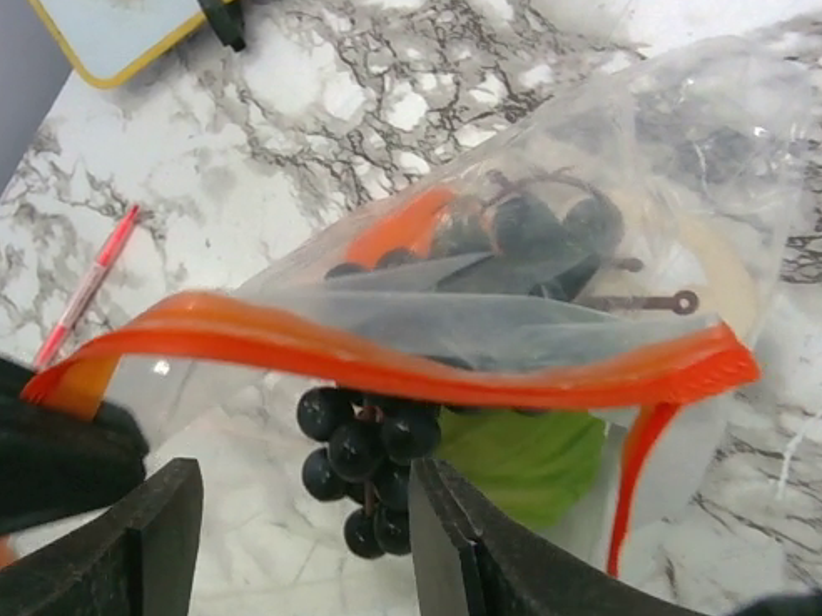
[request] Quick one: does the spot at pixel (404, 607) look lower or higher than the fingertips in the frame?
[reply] Lower
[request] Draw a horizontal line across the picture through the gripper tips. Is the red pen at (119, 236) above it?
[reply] Yes
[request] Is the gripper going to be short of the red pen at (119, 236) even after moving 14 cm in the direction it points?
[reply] Yes
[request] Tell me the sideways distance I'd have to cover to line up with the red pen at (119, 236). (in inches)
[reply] Left 5.3 in
